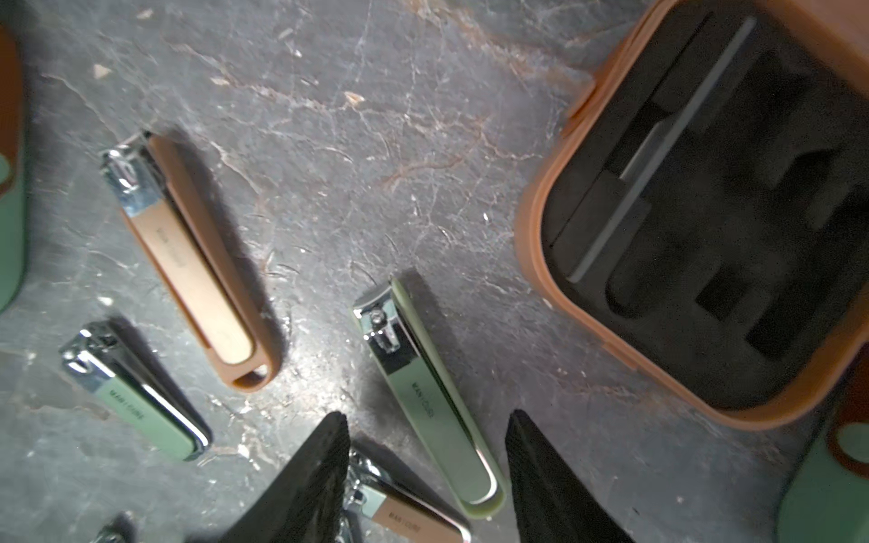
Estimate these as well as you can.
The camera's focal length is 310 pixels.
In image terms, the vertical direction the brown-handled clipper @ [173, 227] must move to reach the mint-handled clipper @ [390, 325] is down.
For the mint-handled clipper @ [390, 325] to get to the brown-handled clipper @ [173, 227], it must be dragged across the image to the left.
